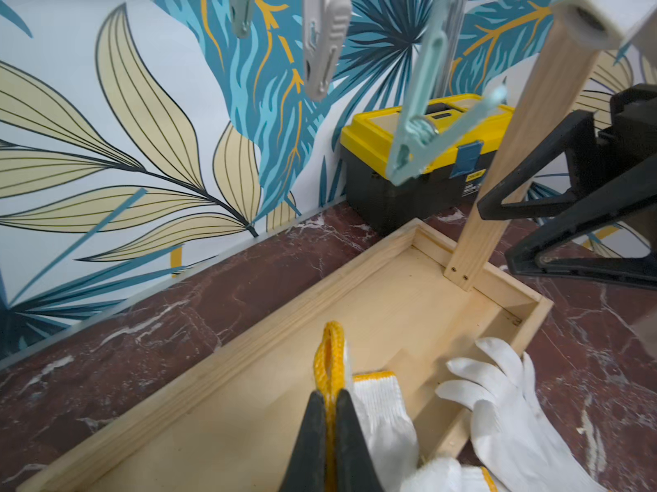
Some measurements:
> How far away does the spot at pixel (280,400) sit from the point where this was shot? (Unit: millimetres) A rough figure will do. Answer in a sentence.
The z-distance from the camera to the spot at pixel (280,400) is 334 millimetres.
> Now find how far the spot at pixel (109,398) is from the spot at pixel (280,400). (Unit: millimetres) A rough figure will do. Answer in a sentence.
The straight-line distance between the spot at pixel (280,400) and the spot at pixel (109,398) is 211 millimetres.
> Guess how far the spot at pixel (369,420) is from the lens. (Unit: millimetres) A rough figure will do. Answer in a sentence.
Measured from the camera, the spot at pixel (369,420) is 312 millimetres away.
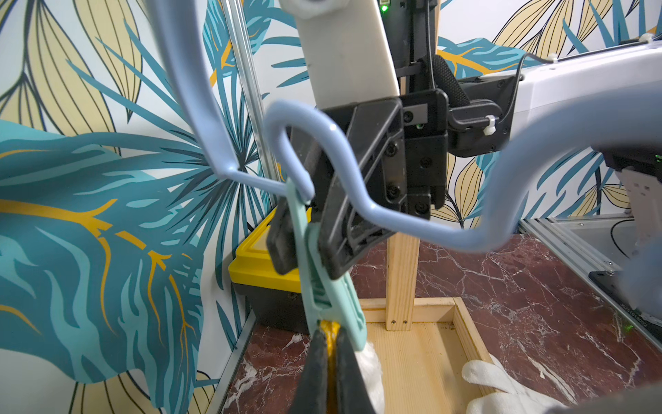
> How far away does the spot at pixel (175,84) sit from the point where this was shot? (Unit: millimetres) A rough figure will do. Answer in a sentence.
The z-distance from the camera to the spot at pixel (175,84) is 77 millimetres.
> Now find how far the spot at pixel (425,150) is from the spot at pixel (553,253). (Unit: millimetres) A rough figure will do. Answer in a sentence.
The straight-line distance between the spot at pixel (553,253) and the spot at pixel (425,150) is 676 millimetres.
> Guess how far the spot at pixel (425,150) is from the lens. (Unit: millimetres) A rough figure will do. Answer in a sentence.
Measured from the camera, the spot at pixel (425,150) is 137 millimetres away.
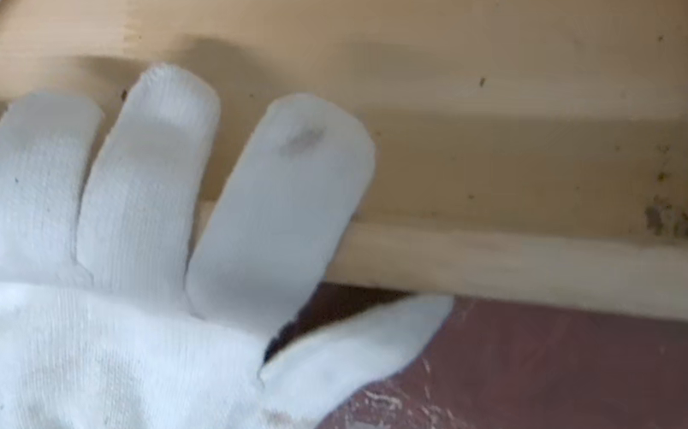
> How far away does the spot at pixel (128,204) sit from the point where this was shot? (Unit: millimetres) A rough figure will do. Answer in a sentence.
The z-distance from the camera to the spot at pixel (128,204) is 142 millimetres.
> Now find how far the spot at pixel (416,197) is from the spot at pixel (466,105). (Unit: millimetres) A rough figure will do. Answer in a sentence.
The straight-line distance between the spot at pixel (466,105) and the spot at pixel (416,197) is 30 millimetres.
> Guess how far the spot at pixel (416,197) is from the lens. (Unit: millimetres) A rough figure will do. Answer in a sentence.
Measured from the camera, the spot at pixel (416,197) is 198 millimetres away.
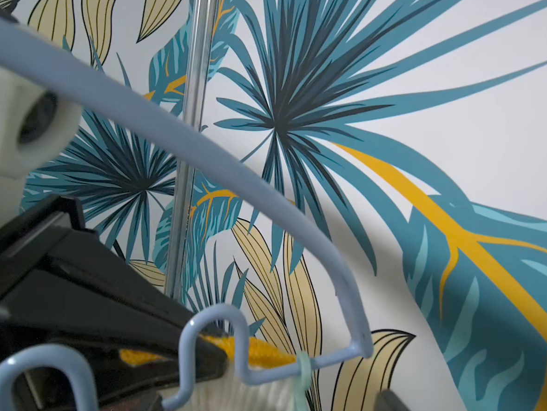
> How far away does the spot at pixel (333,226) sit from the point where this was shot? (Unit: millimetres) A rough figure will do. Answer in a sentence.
The z-distance from the camera to the spot at pixel (333,226) is 358 millimetres.
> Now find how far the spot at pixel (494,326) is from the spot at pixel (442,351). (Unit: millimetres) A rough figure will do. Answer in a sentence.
The straight-line distance between the spot at pixel (442,351) and the spot at pixel (494,326) is 46 millimetres.
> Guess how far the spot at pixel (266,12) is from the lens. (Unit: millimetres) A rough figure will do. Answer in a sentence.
Measured from the camera, the spot at pixel (266,12) is 494 millimetres away.
